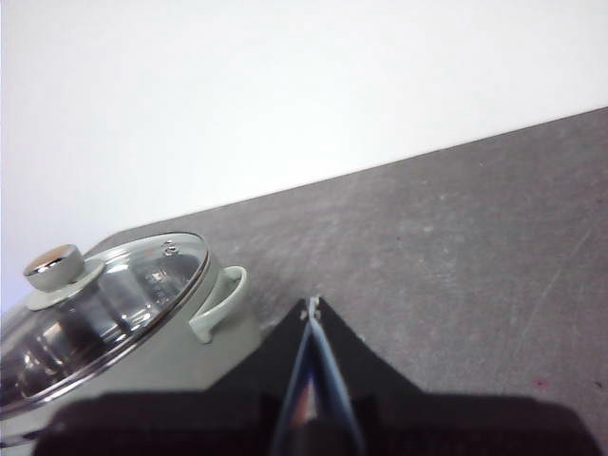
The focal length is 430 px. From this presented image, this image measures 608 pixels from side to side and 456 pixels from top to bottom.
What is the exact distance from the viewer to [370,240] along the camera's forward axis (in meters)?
0.585

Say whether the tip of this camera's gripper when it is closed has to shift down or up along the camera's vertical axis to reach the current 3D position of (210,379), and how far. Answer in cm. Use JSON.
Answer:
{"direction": "down", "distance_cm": 9.7}

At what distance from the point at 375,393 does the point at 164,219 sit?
103.0 centimetres

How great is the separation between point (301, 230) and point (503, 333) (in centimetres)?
38.6

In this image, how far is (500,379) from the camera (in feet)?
1.075

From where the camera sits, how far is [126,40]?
819 mm

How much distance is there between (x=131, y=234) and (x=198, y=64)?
0.453 metres

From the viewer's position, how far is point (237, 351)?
0.370 m

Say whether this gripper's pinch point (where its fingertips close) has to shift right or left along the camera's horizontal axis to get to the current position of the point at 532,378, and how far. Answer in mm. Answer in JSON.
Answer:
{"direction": "right", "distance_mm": 163}

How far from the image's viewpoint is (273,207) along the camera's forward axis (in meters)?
0.836

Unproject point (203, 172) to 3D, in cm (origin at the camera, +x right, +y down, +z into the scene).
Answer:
(-23.6, -11.9, 93.9)

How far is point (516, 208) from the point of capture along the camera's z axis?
0.518 metres

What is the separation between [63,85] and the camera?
904 mm

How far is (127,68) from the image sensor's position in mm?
851

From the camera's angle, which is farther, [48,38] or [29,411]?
[48,38]

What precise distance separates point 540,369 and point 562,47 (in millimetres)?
537

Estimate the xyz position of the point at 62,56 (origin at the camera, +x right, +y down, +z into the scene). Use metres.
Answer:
(-0.504, -0.345, 0.869)

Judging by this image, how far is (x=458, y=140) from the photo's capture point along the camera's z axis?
760 millimetres

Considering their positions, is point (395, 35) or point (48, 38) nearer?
point (395, 35)

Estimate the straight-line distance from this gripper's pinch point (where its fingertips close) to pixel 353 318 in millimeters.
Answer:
331

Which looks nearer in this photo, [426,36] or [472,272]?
[472,272]

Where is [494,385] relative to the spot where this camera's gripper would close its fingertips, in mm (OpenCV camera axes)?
(138, 94, 192)

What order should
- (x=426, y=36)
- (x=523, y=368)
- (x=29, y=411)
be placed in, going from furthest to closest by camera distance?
(x=426, y=36)
(x=523, y=368)
(x=29, y=411)

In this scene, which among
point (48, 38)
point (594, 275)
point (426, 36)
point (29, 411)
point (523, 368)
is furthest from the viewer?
point (48, 38)

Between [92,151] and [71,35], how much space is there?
247 millimetres

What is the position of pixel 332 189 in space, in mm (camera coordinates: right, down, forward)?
(40, -69, 799)

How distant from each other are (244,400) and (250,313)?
37.6 centimetres
